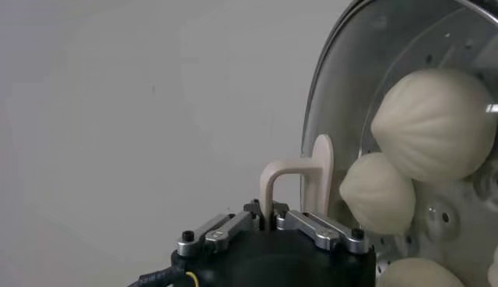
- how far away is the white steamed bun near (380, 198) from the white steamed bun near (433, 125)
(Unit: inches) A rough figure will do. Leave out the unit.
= 3
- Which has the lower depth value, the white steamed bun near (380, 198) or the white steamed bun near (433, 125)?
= white steamed bun near (433, 125)
